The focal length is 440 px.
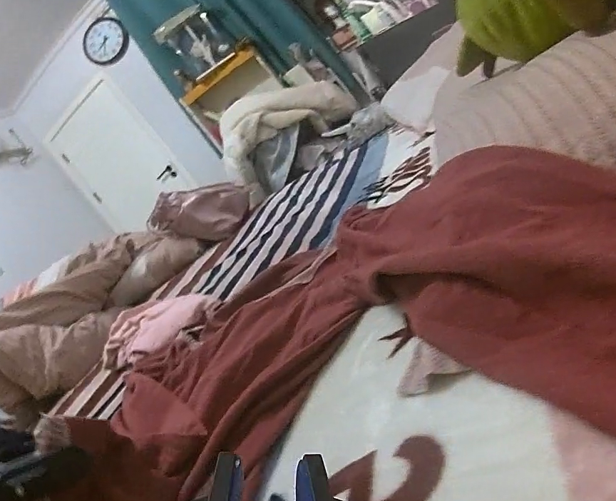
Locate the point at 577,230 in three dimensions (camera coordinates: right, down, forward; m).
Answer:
(0.119, -0.016, 0.168)

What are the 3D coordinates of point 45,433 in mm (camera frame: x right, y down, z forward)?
(-130, 85, 175)

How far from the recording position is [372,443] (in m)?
0.204

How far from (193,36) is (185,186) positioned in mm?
1238

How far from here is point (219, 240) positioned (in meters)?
1.300

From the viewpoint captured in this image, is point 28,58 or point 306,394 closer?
point 306,394

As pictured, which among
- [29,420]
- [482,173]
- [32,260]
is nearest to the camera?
[482,173]

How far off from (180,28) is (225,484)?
10.668ft

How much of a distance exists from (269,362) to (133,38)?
3.386 meters

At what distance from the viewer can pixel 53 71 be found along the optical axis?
10.414ft

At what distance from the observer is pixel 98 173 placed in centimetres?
351.8

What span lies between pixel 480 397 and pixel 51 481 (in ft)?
0.675

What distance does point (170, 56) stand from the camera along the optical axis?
115.78 inches

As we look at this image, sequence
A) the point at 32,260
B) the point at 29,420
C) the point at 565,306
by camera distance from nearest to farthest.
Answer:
the point at 565,306 < the point at 29,420 < the point at 32,260

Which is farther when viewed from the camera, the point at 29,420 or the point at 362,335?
the point at 29,420

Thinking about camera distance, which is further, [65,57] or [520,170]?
[65,57]

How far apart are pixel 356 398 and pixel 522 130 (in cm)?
18.6

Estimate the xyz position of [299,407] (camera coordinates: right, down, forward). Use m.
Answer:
(-0.005, 0.103, 0.278)

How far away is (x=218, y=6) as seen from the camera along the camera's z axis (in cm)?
275.2

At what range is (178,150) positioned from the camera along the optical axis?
10.969 feet

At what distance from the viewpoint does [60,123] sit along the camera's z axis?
3.354 meters

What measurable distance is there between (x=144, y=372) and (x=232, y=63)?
277.0cm

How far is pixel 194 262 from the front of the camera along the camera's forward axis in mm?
1253
